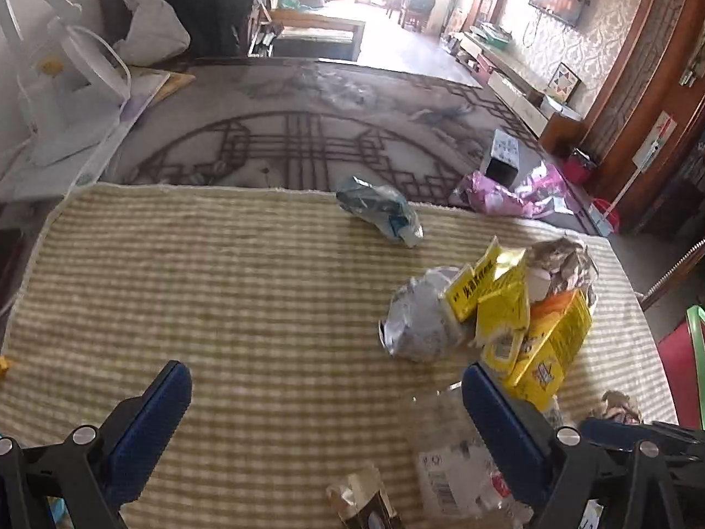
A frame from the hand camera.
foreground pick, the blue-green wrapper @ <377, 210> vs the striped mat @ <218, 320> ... striped mat
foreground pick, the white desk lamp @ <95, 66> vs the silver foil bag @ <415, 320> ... silver foil bag
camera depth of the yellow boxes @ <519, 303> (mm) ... 219
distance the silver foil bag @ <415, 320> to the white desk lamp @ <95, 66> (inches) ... 18.9
